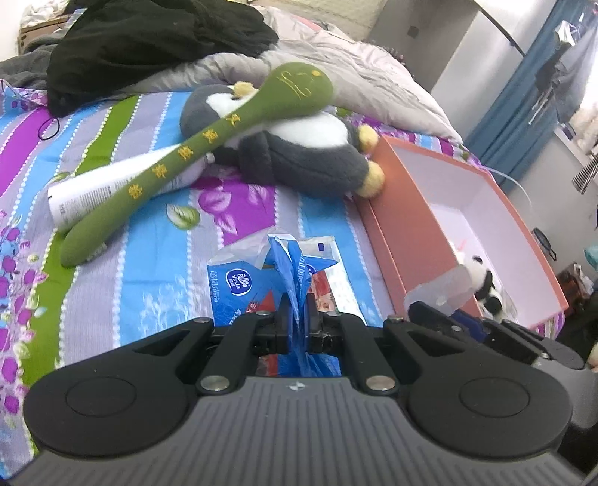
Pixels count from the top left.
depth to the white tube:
25 centimeters
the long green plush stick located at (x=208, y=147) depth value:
31 centimeters
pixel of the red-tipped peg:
not in this picture
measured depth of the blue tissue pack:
15 centimeters
